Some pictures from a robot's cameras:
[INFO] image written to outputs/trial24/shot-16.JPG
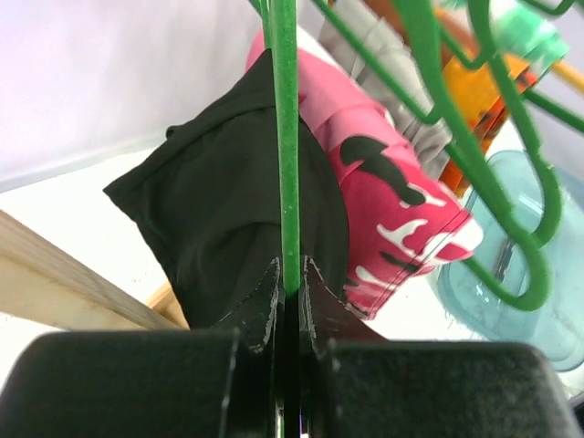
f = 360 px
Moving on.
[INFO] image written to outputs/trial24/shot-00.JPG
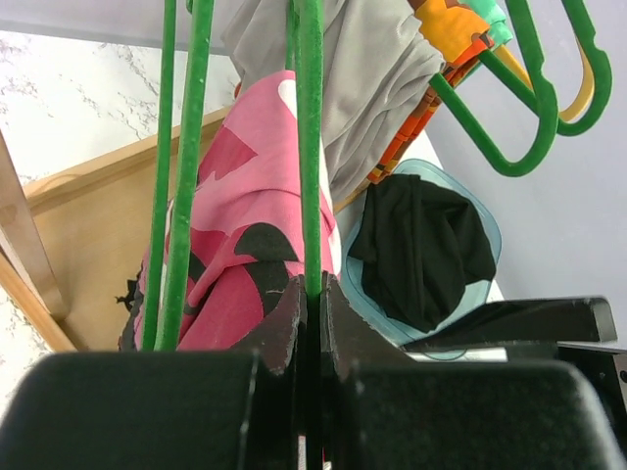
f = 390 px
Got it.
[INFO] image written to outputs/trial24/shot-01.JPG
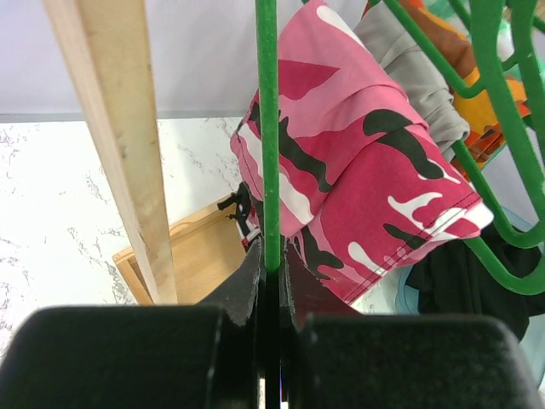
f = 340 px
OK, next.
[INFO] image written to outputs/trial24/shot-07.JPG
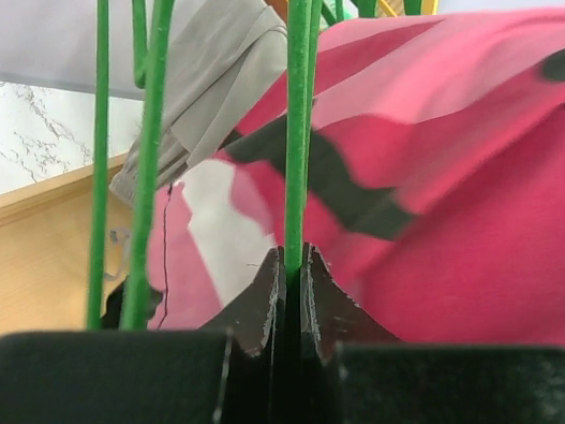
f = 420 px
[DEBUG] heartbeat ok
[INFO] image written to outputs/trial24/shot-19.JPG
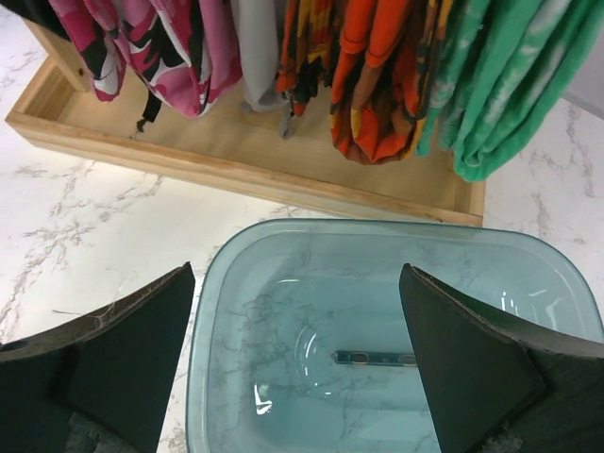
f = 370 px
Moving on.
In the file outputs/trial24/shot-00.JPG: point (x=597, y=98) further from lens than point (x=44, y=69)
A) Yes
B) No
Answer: B
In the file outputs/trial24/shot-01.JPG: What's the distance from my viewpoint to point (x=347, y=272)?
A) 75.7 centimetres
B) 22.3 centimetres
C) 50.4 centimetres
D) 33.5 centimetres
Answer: D
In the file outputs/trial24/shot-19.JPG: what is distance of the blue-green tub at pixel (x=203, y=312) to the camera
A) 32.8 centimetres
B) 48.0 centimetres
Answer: A
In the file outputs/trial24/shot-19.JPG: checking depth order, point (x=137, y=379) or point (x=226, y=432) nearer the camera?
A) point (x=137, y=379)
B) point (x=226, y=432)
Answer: A
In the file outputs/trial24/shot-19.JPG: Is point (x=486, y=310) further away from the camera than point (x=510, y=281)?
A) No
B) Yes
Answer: A
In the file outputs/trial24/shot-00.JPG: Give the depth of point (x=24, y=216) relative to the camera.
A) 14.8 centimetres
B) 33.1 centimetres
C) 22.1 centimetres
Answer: C
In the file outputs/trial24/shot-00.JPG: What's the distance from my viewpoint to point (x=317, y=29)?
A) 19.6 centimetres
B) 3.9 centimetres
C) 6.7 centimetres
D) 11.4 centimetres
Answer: D
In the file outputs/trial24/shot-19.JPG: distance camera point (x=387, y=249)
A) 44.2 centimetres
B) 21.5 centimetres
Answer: A
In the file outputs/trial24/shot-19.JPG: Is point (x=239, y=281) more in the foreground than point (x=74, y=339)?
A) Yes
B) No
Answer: B
